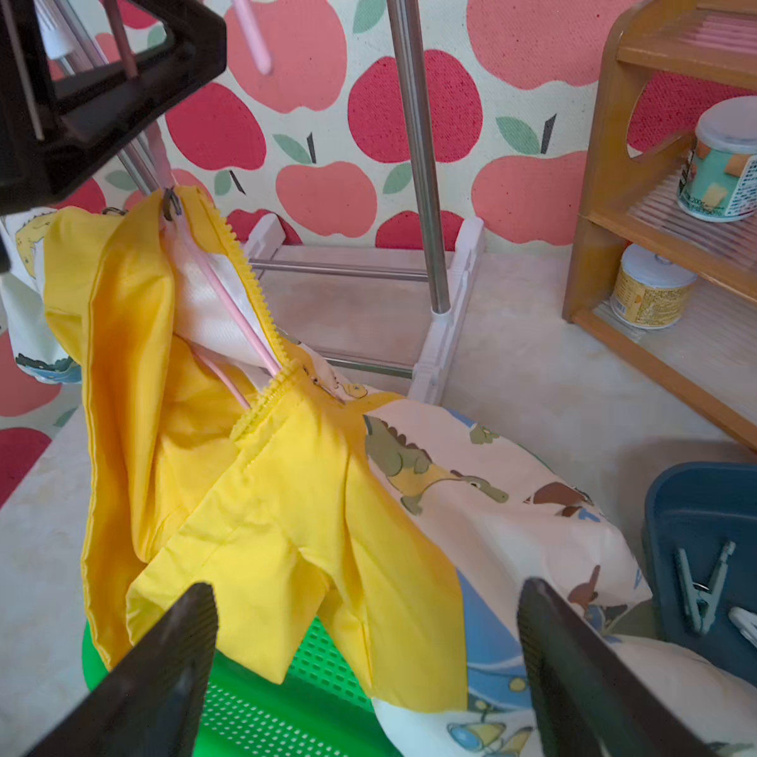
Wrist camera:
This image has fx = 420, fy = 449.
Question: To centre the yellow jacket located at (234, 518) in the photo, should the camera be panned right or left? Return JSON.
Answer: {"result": "left"}

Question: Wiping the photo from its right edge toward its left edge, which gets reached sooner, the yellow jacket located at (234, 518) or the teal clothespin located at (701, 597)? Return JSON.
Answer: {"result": "the teal clothespin"}

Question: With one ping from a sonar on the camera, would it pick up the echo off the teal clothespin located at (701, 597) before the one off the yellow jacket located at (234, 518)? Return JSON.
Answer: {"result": "no"}

